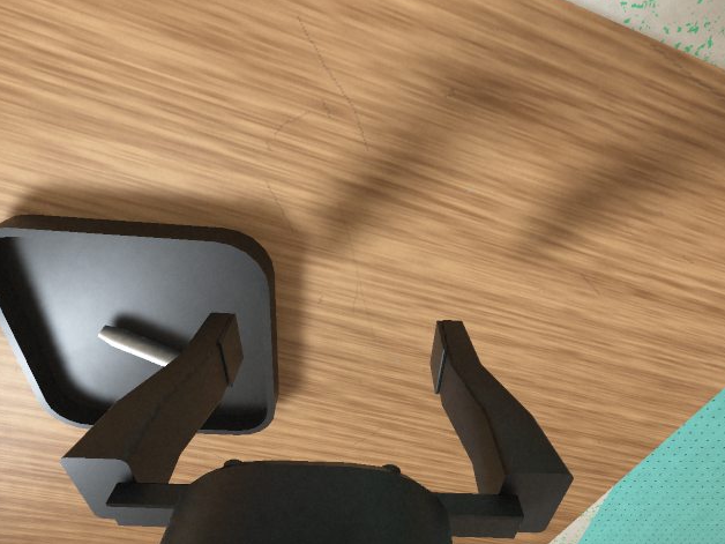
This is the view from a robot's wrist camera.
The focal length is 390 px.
Seen from the camera, the plug near column 137, row 345 lies at a depth of 181 mm.
From the viewpoint of this photo, the tray near column 136, row 298 is 176 mm away.
The estimated depth of the surface at column 443, row 47 from the camera is 129 mm.
